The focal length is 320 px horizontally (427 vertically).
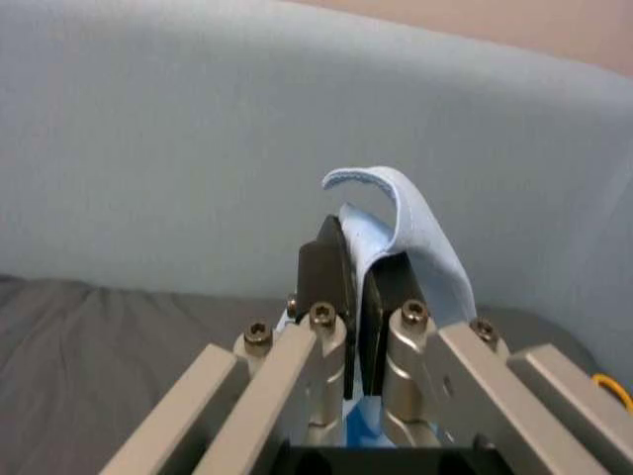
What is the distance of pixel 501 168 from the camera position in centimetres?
56.8

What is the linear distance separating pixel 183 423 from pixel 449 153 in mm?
567

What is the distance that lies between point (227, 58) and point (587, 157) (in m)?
0.63

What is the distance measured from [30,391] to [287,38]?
48.8cm

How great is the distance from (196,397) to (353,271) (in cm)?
6.9

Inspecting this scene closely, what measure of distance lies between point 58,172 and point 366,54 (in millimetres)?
490

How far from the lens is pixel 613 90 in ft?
1.82

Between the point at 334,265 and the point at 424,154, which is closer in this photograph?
the point at 334,265

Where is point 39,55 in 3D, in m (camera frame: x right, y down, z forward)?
(-0.365, -0.182, 0.421)

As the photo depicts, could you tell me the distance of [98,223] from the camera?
531 millimetres

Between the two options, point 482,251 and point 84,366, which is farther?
point 482,251

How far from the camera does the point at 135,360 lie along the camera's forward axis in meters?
0.46

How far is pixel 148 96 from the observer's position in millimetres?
461

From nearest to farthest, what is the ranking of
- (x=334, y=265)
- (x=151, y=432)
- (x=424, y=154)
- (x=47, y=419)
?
(x=151, y=432) → (x=334, y=265) → (x=47, y=419) → (x=424, y=154)

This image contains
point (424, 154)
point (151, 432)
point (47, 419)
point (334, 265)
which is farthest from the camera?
point (424, 154)

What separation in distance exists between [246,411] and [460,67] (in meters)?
0.56

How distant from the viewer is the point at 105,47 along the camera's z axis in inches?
16.89

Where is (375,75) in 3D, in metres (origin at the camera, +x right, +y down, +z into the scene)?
(0.093, -0.188, 0.489)

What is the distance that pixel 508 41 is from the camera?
22.86 inches

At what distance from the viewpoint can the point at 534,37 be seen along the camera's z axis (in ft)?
1.93

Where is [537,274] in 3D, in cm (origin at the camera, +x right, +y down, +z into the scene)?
(47.2, 5.5, 67.3)

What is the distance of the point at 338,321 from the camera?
0.317 ft

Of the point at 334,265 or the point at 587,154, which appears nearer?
the point at 334,265
